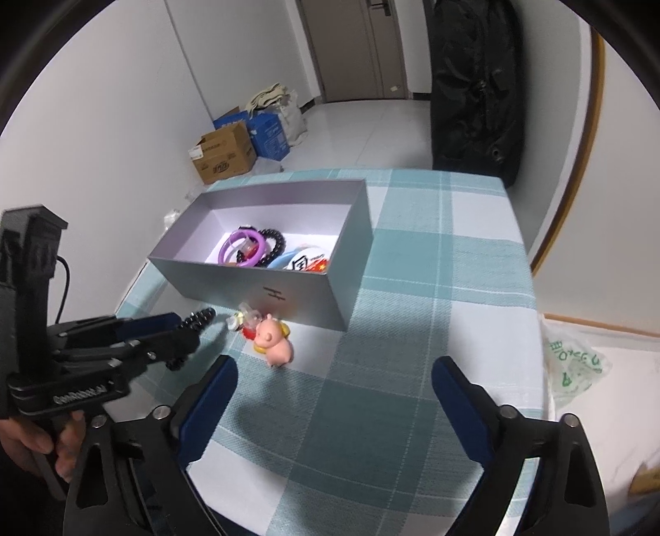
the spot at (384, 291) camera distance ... 7 in
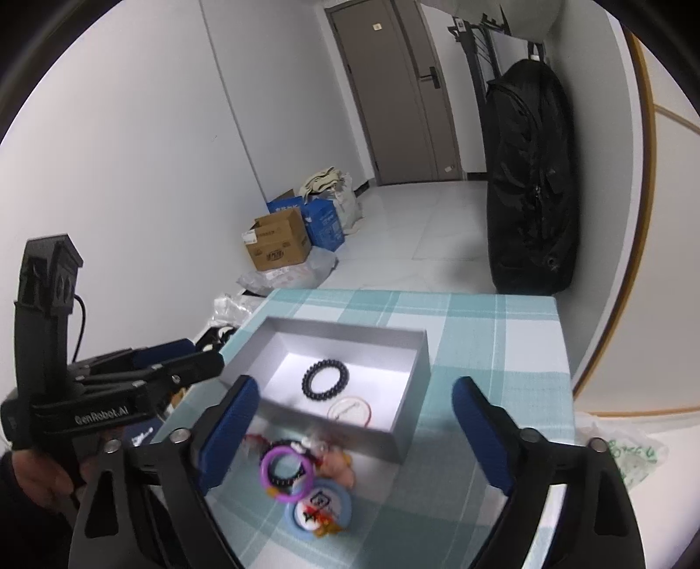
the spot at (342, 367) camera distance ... 11 in
